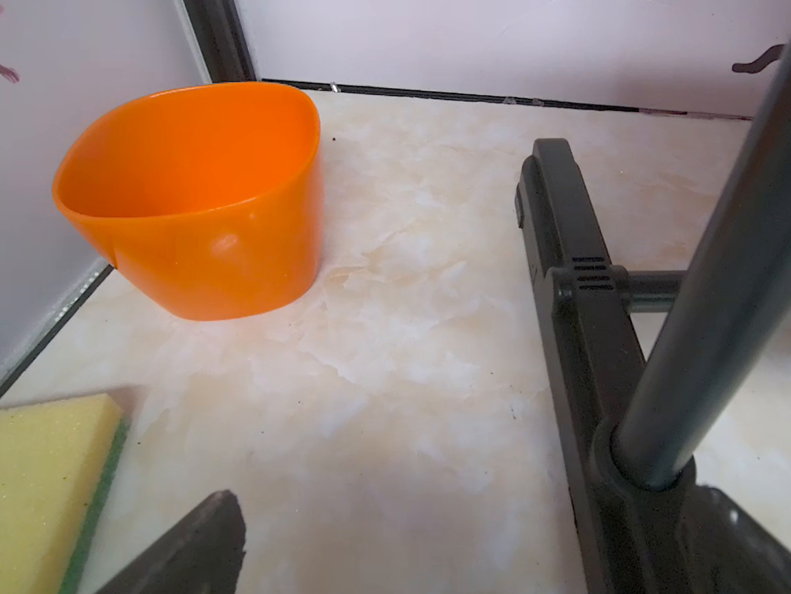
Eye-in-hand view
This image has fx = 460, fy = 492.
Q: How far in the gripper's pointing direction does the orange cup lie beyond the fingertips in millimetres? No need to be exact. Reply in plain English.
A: 202 mm.
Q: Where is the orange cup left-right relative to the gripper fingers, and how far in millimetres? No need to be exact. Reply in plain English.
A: Roughly 159 mm to the left.
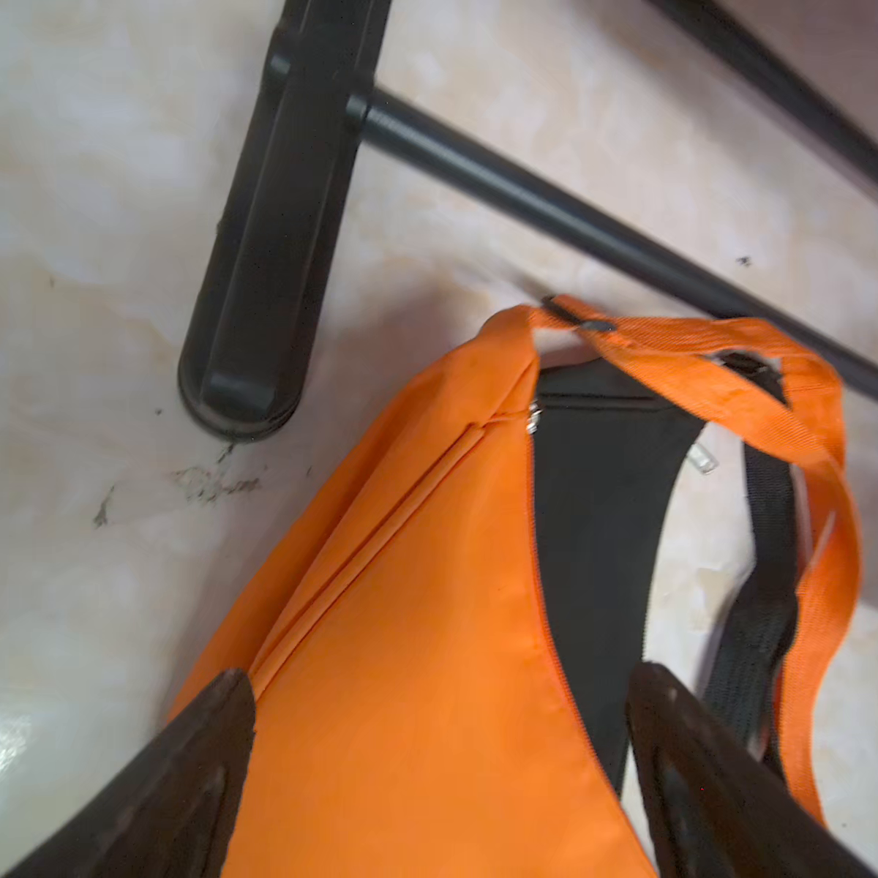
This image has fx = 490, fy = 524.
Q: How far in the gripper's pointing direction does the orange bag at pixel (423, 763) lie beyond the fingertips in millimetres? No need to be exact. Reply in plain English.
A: 35 mm.
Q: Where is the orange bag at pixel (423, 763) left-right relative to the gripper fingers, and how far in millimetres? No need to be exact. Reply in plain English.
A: Roughly 4 mm to the left.
